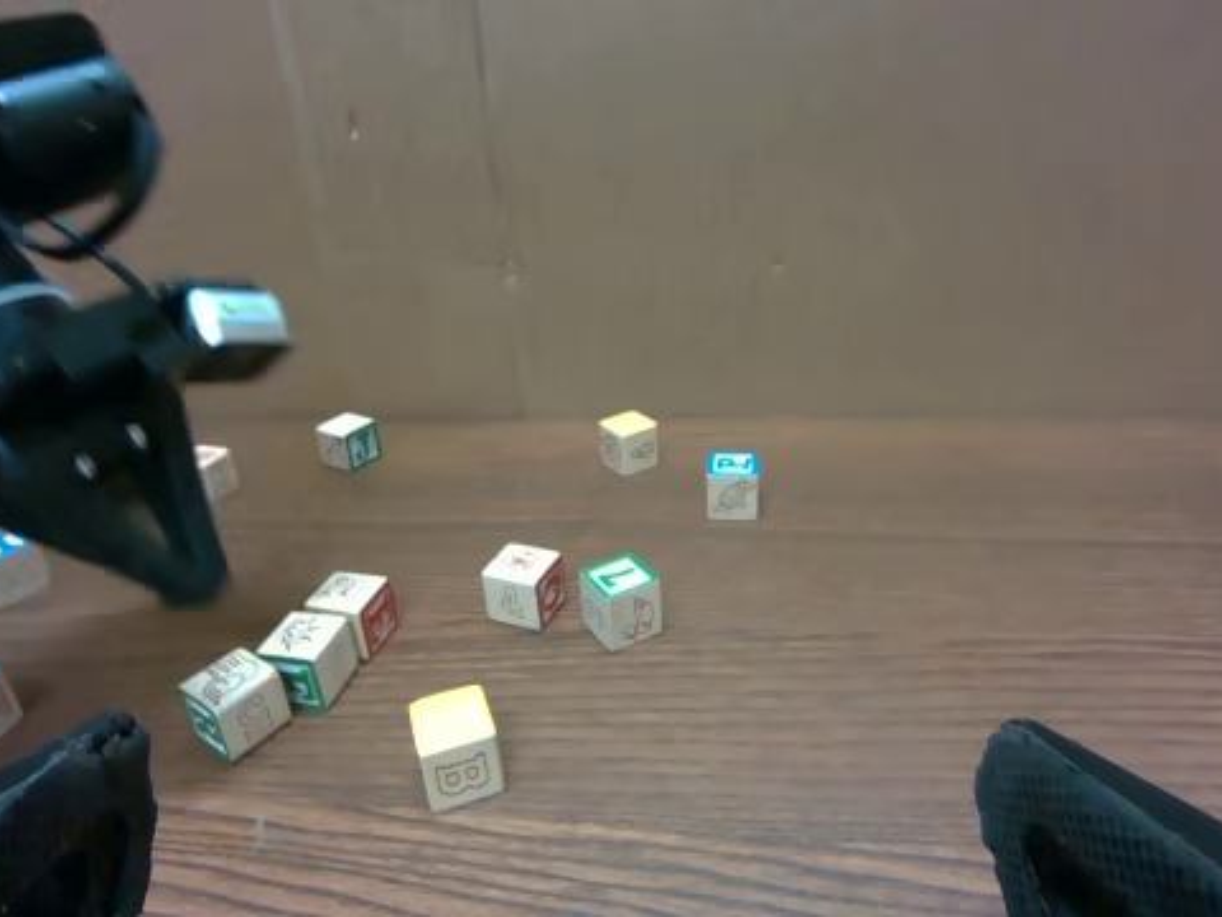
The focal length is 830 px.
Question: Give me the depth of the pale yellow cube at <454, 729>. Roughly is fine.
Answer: Judging by eye, the pale yellow cube at <454, 729> is 311 millimetres from the camera.

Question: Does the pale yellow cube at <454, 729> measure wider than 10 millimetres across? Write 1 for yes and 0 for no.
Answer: 1

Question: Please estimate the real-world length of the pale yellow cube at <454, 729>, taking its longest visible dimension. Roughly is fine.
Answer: The longest visible dimension of the pale yellow cube at <454, 729> is 41 millimetres.

